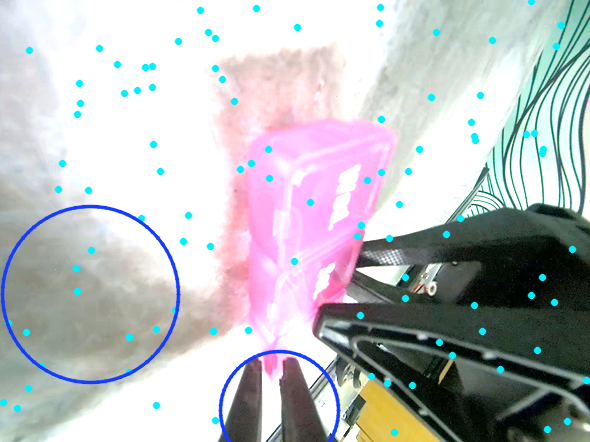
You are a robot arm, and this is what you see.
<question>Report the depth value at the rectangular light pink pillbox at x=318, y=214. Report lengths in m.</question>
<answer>0.069 m</answer>
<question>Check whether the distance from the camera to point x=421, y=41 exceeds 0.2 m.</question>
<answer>no</answer>
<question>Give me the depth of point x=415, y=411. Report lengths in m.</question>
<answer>0.102 m</answer>
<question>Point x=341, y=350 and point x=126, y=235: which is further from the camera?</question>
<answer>point x=341, y=350</answer>
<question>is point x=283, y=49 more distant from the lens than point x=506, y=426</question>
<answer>no</answer>
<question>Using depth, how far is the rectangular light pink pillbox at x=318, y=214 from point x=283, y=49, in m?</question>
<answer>0.040 m</answer>
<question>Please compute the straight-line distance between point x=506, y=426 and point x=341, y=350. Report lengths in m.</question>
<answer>0.058 m</answer>
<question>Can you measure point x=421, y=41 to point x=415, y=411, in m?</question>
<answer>0.138 m</answer>
